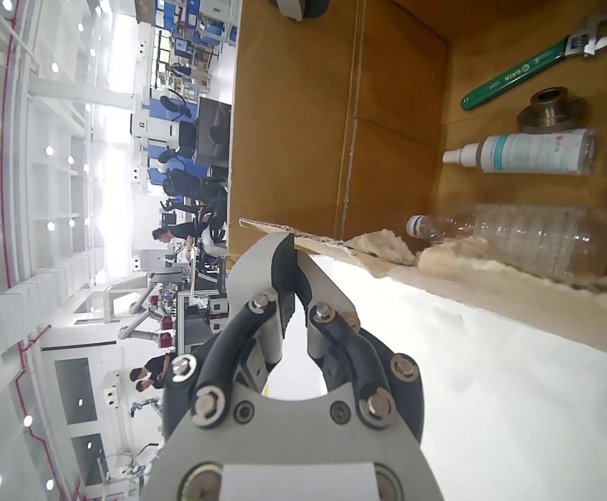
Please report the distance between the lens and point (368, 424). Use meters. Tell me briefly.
Point (368, 424) has a depth from the camera of 0.06 metres.

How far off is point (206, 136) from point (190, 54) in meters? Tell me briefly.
As the crow flies, point (190, 54) to point (206, 136) is 4.35 metres.

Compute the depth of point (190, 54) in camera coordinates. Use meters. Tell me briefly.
Point (190, 54) has a depth from the camera of 5.44 metres.

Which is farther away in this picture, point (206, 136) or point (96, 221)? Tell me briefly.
Given point (206, 136) and point (96, 221), the farther one from the lens is point (96, 221).

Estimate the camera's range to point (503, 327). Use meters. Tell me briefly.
The z-distance from the camera to point (503, 327) is 0.25 metres.

